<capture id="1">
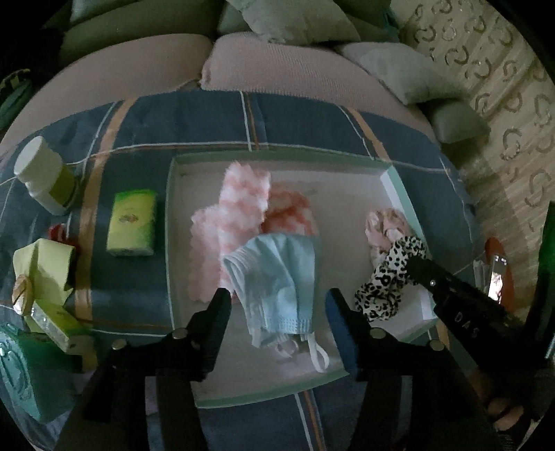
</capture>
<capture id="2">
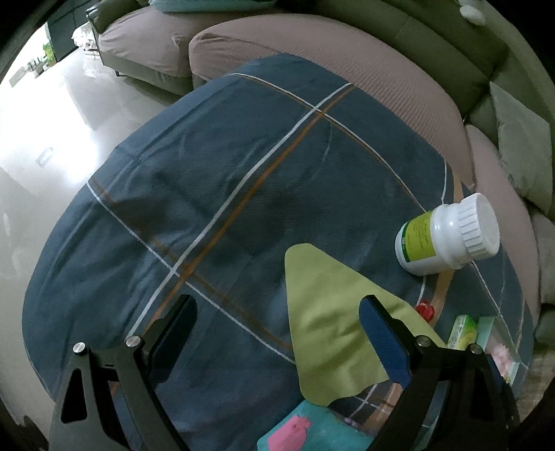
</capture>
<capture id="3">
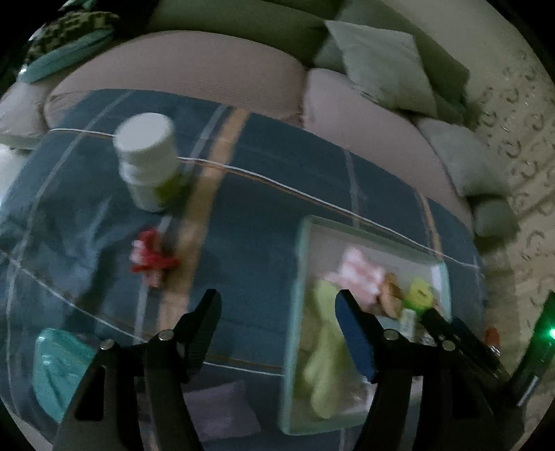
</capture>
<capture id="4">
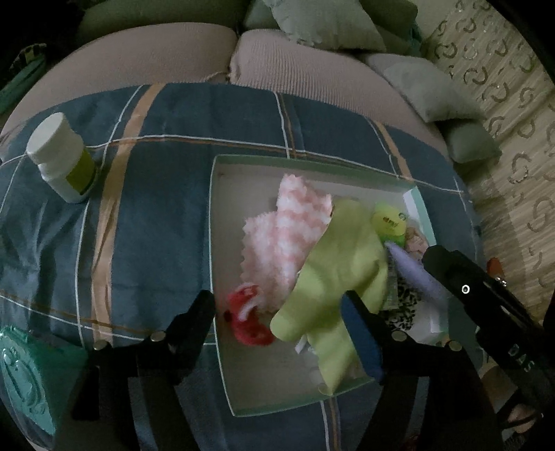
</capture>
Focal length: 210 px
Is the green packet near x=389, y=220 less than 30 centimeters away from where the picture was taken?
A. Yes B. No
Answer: A
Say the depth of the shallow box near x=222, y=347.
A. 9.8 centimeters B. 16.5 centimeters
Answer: B
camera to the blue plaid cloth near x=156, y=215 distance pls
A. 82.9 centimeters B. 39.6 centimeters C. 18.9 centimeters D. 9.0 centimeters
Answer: C
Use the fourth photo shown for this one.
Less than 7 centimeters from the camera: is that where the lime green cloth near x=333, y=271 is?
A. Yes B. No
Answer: B
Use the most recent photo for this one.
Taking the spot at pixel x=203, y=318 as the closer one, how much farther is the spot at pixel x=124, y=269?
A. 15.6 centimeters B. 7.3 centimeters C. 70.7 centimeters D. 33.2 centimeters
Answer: B
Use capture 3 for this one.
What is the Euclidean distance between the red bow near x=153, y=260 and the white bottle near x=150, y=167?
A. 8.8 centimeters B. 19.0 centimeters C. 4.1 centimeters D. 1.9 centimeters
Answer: A
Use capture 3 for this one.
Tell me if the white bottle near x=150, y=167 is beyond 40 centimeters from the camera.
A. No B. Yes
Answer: A
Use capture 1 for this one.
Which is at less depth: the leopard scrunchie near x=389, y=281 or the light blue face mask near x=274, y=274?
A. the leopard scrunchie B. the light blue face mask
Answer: B
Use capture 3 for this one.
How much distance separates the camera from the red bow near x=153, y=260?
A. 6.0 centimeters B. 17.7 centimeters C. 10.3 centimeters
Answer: B
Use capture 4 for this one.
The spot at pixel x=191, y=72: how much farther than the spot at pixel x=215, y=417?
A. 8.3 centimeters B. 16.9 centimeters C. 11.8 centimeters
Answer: B
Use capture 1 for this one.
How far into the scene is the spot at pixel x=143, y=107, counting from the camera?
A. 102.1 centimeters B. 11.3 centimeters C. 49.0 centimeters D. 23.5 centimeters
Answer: D
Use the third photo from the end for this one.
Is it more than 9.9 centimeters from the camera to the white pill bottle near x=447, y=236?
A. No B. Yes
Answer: B
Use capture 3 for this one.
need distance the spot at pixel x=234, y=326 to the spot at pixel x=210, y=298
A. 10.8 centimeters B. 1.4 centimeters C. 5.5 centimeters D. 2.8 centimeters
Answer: A
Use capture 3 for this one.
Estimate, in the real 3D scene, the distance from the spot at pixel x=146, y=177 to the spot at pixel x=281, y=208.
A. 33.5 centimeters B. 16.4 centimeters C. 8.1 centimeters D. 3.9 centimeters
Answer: B
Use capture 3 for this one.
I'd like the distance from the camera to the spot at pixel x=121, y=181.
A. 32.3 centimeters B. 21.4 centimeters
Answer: B
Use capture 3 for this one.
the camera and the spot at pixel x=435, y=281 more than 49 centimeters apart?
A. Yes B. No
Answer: B
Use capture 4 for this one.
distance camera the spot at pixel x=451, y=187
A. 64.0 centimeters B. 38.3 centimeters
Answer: B
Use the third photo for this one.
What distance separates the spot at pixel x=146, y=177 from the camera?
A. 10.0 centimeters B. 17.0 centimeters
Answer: B
